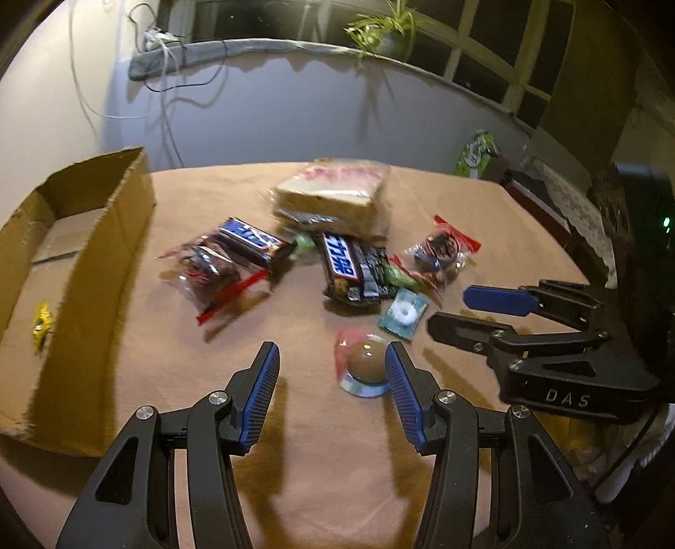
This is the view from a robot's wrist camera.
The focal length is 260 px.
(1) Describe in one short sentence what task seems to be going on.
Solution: The robot seems to be picking up packaged snacks from the table, perhaps to put them in the box.
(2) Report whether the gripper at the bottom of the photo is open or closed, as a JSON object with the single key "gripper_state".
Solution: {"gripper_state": "open"}
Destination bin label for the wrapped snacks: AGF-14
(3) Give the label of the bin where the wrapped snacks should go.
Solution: Bin AGF-14
(4) Please report the distance between the lens and the spot at pixel x=547, y=345.
Solution: 8.0 centimetres
(5) What is the depth separation between the spot at pixel x=425, y=420 and the spot at pixel x=532, y=324, the farther of the two?
Solution: 12.7 centimetres
(6) Tell me which of the spot at x=365, y=360 and the spot at pixel x=332, y=132 sits nearer to the lens.
Solution: The spot at x=365, y=360
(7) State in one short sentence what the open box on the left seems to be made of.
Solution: The box seems to be made of brown cardboard.
